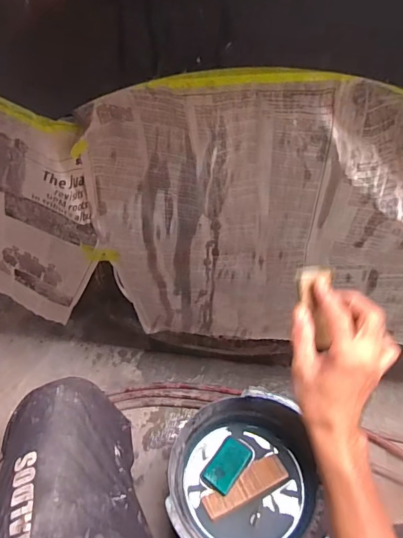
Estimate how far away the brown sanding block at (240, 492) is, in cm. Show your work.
Edge pixels: (205, 510), (282, 464)
Real size ≈ 16.1 cm
Size in the image = sqrt((282 - 205)^2 + (510 - 464)^2) = 90 px
Focal length ≈ 420 px
Distance from the camera = focal length * real size / size in the image = 420 * 16.1 / 90 = 75.1 cm
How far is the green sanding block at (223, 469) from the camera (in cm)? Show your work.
Edge pixels: (243, 441), (210, 488)
Real size ≈ 10.3 cm
Size in the image = sqrt((243 - 210)^2 + (488 - 441)^2) = 57 px
Distance from the camera = focal length * real size / size in the image = 420 * 10.3 / 57 = 75.9 cm
